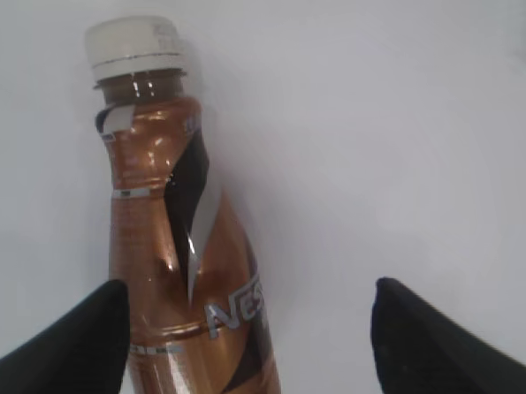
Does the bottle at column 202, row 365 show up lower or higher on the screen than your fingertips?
The bottle at column 202, row 365 is lower in the image.
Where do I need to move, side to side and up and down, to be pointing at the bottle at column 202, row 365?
Correction is 1.6 cm left and 3.5 cm down.
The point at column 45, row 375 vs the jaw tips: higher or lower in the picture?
The point at column 45, row 375 is lower in the picture.
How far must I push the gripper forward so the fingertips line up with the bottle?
1.8 cm more.
